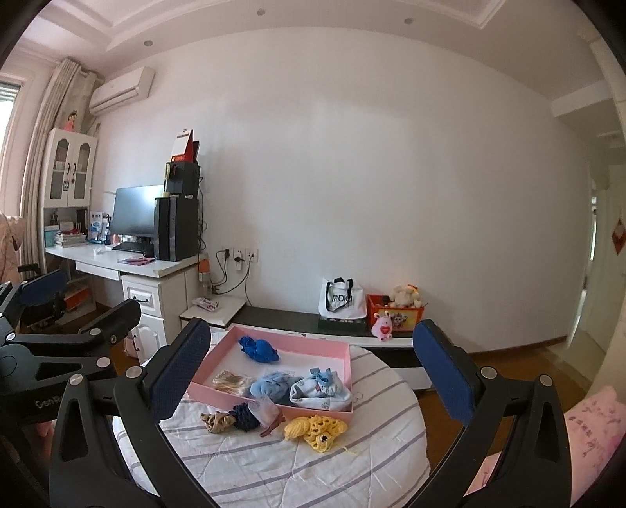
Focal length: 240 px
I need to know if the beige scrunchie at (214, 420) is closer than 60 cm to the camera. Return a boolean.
True
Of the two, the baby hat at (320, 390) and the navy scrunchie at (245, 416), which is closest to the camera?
The navy scrunchie
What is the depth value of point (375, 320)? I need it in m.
1.368 m
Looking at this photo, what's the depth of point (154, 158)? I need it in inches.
62.2 in
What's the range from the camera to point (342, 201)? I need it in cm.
152.8 cm
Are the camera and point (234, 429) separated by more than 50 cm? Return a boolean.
False
